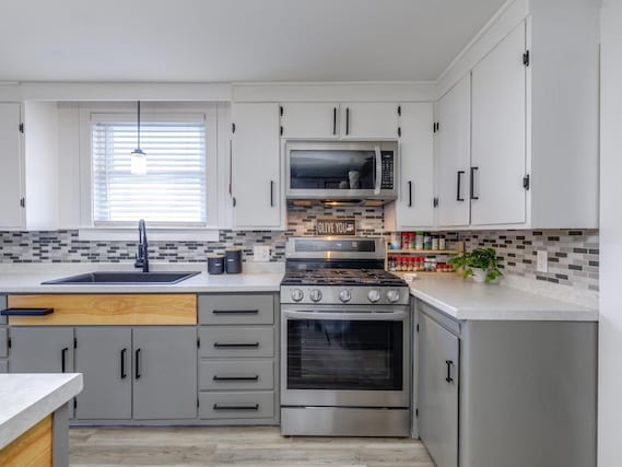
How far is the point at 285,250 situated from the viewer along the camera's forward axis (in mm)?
2701

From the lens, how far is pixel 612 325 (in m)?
1.45

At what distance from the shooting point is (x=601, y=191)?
1515 millimetres

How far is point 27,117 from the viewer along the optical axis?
8.15 ft

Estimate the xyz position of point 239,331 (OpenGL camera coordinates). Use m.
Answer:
(-0.44, -0.60, -2.15)

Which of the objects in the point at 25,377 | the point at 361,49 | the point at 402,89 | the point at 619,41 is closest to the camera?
the point at 25,377

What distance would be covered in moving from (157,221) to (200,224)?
1.11 feet

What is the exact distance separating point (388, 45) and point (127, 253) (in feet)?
7.85

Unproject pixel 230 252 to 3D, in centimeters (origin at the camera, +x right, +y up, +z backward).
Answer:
(-61, -14, -265)

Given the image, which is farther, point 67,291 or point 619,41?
point 67,291

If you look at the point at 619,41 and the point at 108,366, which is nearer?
the point at 619,41

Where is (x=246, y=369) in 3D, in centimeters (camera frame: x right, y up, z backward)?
(-40, -83, -216)

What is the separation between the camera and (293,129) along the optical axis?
2.47m

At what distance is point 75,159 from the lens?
2.75 m

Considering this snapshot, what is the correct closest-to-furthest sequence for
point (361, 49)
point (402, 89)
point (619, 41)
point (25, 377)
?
1. point (25, 377)
2. point (619, 41)
3. point (361, 49)
4. point (402, 89)

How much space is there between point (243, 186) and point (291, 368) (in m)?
1.26

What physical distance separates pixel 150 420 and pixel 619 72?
9.65 feet

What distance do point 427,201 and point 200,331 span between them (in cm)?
176

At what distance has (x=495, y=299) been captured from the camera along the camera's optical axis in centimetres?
174

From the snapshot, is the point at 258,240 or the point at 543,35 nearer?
the point at 543,35

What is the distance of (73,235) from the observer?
2776 mm

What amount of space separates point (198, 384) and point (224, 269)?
0.83m

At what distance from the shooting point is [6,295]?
6.87ft
